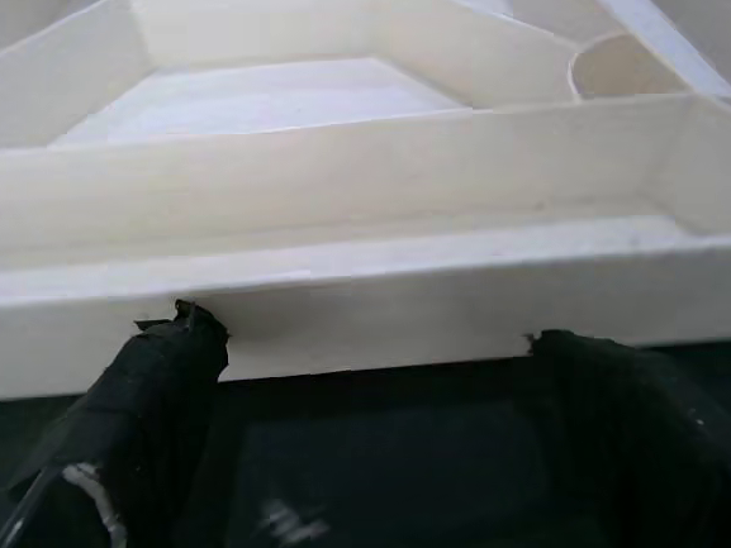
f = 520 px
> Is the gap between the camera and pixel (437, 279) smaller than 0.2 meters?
yes
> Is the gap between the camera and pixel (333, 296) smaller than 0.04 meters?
no
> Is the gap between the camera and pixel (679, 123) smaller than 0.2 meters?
yes
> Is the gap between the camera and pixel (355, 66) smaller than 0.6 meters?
yes
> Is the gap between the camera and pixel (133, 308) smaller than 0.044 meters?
no
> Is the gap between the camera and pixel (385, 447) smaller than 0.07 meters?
no
